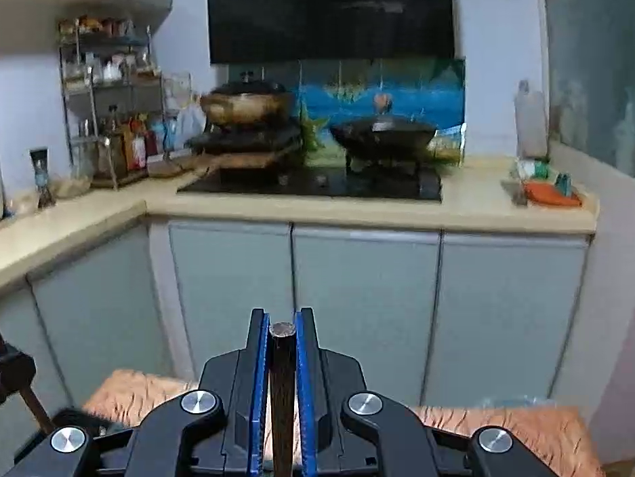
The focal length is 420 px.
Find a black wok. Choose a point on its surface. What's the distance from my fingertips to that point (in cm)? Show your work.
Where the fingertips would meet: at (285, 336), depth ≈ 12.9 cm
Black wok: at (373, 138), depth ≈ 104.1 cm
Ahead = object depth − fingertip depth = 104.1 − 12.9 = 91.2 cm
Right of the fingertips ≈ 23.5 cm
Down from the fingertips ≈ -24.8 cm
Straight-line distance = √(ahead² + right² + down²) = √(91.2² + 23.5² + (-24.8)²) = 97.4 cm
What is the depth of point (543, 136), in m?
1.146
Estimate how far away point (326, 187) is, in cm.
114.2
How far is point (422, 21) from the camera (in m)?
1.159
